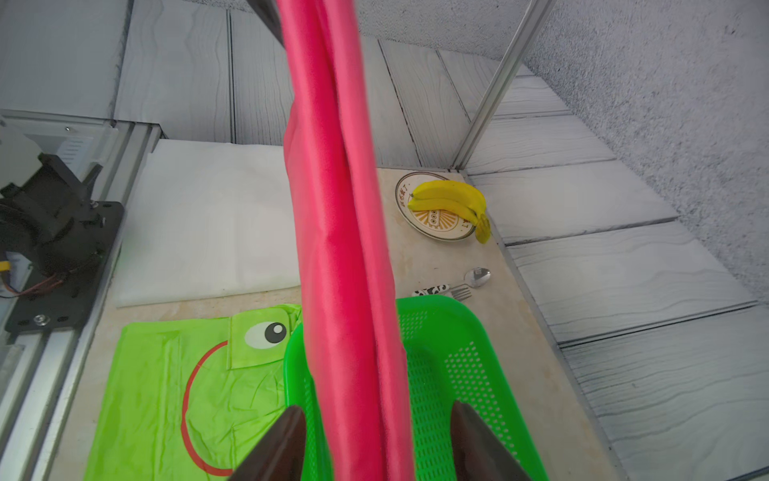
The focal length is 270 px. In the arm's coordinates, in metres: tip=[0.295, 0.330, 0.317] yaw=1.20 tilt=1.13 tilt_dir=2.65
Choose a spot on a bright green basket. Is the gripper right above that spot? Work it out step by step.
Bright green basket: pixel (455, 369)
Spot straight below the gripper: (381, 409)
Offset right in the picture ~ 0.178 m
Offset up in the picture ~ 0.095 m
Picture right, in the arm's axes = (cos(yaw), sin(yaw)) = (cos(1.20), sin(1.20)) = (0.362, 0.932)
Picture up, in the arm's axes = (-sin(yaw), cos(yaw)) = (-0.932, 0.362)
Move = offset right * picture right + offset up * picture up = 0.178 * (0.362, 0.932) + 0.095 * (-0.932, 0.362) = (-0.024, 0.200) m
Target = tip + move = (0.295, 0.330) + (-0.024, 0.200) = (0.271, 0.530) m
Length of the move = sqrt((-0.024)**2 + 0.200**2) = 0.201 m
Lined up (within 0.02 m)? 0.201 >= 0.02, so no
